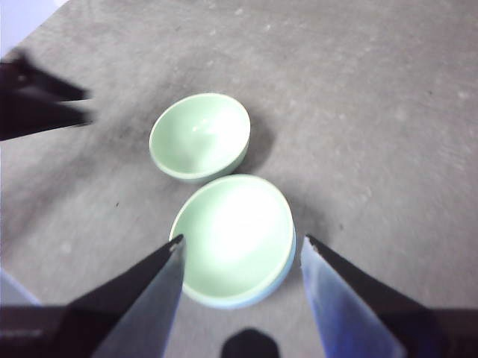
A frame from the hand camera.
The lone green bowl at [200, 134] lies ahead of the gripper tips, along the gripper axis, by 14.6 in.
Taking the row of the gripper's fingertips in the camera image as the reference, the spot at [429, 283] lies below it.
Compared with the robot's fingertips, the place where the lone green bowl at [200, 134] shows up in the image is higher.
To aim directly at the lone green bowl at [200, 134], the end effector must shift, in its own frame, down.
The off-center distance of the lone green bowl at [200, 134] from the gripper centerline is 2.5 in left.
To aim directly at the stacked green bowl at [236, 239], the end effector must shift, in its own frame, down.
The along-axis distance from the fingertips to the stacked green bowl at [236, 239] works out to 8.8 in.
